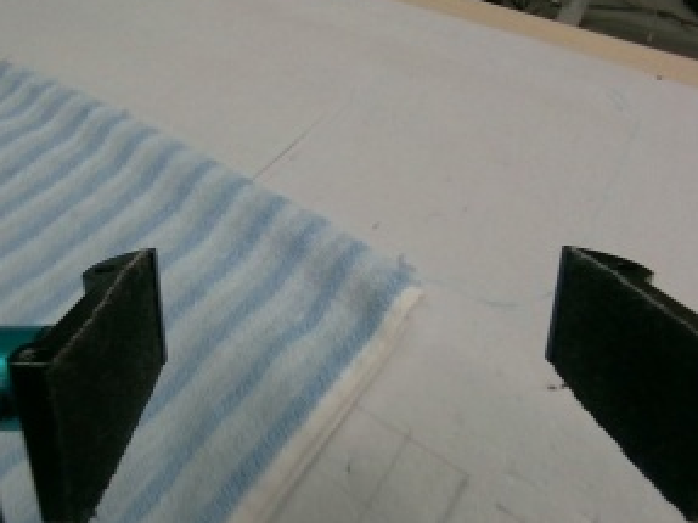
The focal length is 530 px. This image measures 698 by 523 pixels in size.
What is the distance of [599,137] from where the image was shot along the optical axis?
26.9 centimetres

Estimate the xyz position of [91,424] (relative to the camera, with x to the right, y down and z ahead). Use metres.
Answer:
(-0.035, 0.022, 0.069)

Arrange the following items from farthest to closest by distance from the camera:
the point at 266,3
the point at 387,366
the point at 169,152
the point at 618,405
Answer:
the point at 266,3 > the point at 169,152 > the point at 387,366 > the point at 618,405

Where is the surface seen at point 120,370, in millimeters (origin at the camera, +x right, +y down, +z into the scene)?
(-36, 17, 80)

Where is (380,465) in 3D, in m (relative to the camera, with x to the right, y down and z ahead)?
(0.009, 0.060, 0.158)

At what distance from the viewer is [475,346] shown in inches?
7.34

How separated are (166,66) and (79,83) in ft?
0.160

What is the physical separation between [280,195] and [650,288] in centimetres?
16.5

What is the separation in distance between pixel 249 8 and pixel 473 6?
15.7 cm

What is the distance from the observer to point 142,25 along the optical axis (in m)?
0.321

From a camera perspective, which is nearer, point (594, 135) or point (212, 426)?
point (212, 426)

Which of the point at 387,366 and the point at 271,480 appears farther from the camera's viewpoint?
the point at 387,366

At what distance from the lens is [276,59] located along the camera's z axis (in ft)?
0.992

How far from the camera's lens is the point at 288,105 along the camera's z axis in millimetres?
272

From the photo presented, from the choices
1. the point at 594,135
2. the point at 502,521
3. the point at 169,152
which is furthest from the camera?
the point at 594,135

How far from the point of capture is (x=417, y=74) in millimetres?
299

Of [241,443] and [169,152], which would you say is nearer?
[241,443]

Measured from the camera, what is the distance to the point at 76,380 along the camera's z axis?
0.066 m

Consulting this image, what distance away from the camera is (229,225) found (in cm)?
21.5

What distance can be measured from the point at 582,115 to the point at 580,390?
0.219m

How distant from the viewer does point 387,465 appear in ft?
0.518

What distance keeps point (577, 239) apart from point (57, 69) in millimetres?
284

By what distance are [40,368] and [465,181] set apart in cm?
20.9
